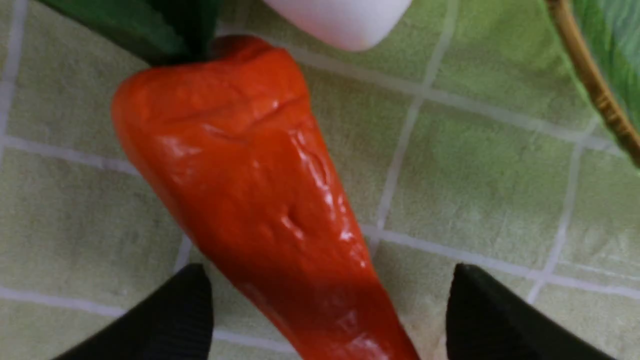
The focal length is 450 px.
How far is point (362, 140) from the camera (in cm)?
11.8
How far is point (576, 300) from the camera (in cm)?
13.6
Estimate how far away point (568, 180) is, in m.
0.126
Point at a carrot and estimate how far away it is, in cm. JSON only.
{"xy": [216, 126], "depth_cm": 8.2}
